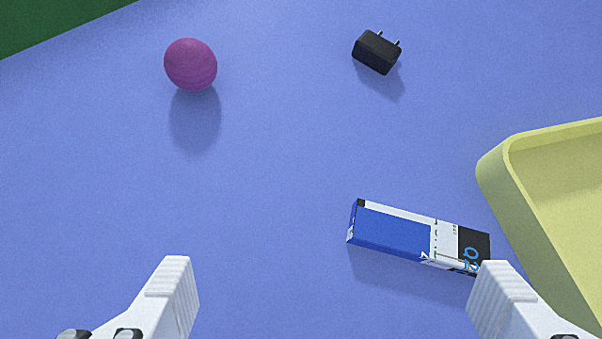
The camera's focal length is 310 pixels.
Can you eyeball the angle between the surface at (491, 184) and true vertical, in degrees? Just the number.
0
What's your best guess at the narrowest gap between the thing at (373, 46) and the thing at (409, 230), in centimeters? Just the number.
13.2
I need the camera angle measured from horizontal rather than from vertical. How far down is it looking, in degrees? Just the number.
63
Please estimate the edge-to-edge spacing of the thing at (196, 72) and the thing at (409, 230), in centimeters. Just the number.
14.3
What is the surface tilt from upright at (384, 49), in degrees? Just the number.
89
